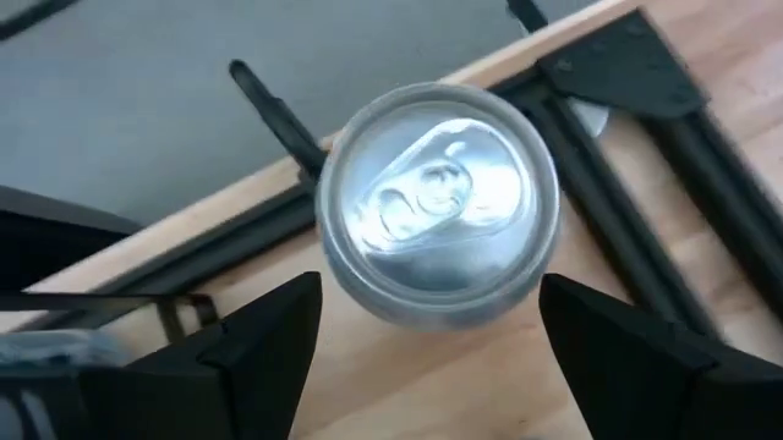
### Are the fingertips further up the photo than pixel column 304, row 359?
Yes

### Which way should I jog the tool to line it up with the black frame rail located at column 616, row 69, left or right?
Right

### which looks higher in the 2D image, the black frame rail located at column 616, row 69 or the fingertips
The black frame rail located at column 616, row 69

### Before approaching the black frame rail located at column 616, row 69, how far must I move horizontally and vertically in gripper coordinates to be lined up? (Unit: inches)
Right 3.5 inches, up 2.3 inches

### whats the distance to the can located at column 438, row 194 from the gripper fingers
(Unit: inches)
1.0 inches

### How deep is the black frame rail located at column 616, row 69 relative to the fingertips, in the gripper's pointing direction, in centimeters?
9.3 centimeters

